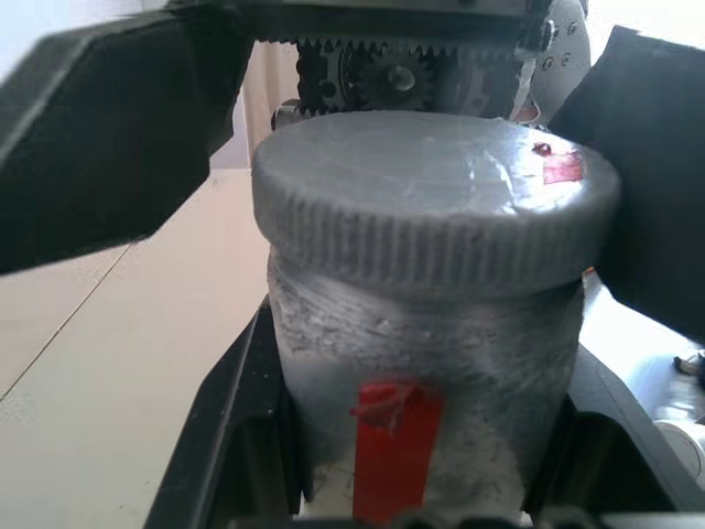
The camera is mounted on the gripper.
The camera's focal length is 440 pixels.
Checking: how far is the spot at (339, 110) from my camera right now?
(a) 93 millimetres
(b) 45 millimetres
a
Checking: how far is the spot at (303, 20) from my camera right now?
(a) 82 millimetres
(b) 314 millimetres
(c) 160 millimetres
a
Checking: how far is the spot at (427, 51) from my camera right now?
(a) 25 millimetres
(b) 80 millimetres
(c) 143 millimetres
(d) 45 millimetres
b
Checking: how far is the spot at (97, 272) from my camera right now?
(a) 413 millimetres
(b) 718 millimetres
a
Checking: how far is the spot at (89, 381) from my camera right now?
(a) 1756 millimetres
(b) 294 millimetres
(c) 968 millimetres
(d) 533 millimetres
b
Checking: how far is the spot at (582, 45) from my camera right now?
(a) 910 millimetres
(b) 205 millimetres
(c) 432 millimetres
b
